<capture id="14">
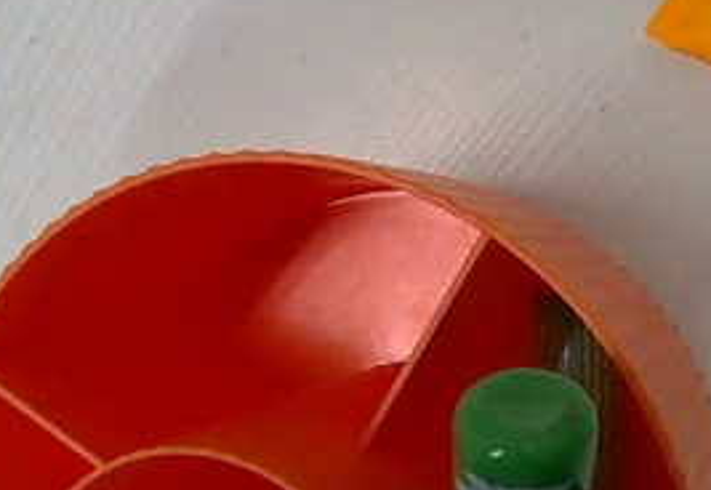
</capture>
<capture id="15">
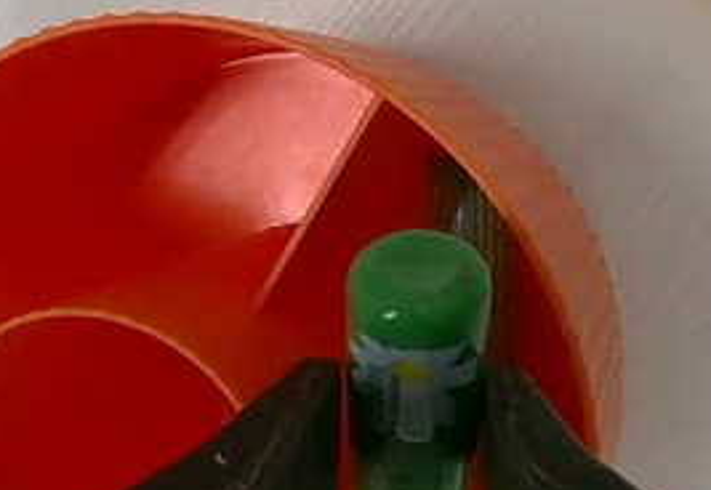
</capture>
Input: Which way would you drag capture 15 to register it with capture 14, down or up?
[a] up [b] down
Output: b
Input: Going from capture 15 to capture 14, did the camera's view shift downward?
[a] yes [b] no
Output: b
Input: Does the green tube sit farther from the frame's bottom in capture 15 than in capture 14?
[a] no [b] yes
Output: b
